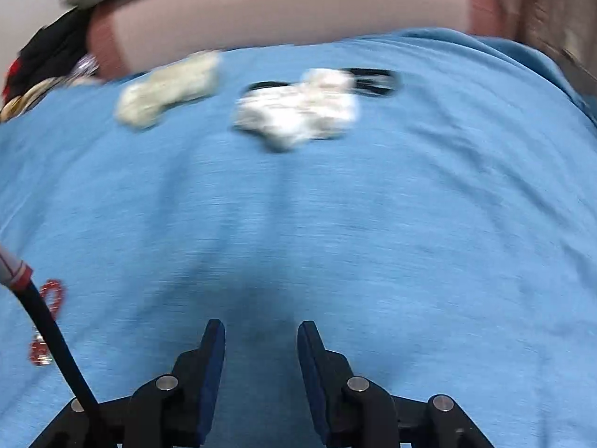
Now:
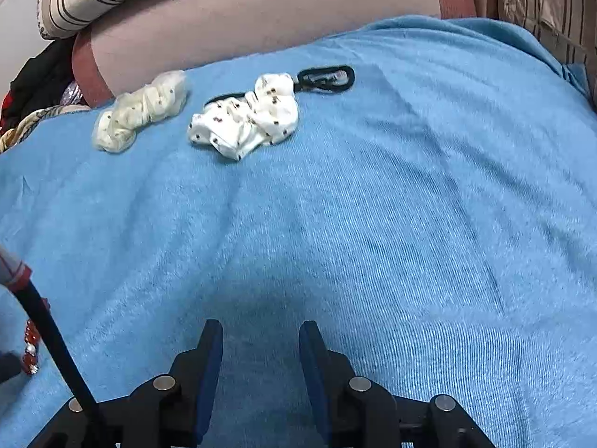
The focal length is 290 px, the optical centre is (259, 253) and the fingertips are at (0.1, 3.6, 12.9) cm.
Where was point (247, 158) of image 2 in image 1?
[297, 149]
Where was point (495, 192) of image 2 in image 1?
[525, 211]
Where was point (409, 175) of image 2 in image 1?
[453, 187]
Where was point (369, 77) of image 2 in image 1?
[414, 85]
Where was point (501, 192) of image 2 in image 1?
[530, 211]
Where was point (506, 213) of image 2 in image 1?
[534, 230]
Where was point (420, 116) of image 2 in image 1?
[462, 131]
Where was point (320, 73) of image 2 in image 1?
[363, 73]
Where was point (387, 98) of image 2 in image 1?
[430, 109]
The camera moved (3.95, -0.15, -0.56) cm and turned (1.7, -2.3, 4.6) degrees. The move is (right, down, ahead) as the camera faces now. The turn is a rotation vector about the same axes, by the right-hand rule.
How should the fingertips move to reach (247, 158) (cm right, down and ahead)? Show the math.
In image 1: (297, 149)
Lens distortion: small
Corrected for the turn = (297, 149) rotated by (-1.7, 2.3, -4.6) degrees = (300, 155)
Disparity in x = 300 - 247 = 53 px
Pixels from centre = 300 - 259 = 41 px
Depth = (focal length · move right - pixels from centre · move ahead) / disparity = (290 · 3.95 - 41 · (-0.56)) / 53 = (1145.5 - (-22.96)) / 53 = 1168.46 / 53 = 22.0 cm
Right of the camera ≈ -1.0 cm
Down from the camera ≈ -7.5 cm
From the fingertips = (right, down, depth) - fingertips = (-1.0, -7.5, 22.0) - (0.1, 3.6, 12.9) = (-1.1, -11.1, 9.1) cm
Would the fingertips close on that exact spot? no
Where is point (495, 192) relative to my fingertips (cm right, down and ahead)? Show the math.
In image 1: (525, 211)
Lens distortion: too large to triangulate
Estimated depth ≈ 13.3 cm
Right of the camera ≈ 14.7 cm
Down from the camera ≈ -3.8 cm
From the fingertips = (right, down, depth) - fingertips = (14.7, -3.8, 13.3) - (0.1, 3.6, 12.9) = (14.6, -7.4, 0.4) cm
Would the fingertips close on that exact spot? no
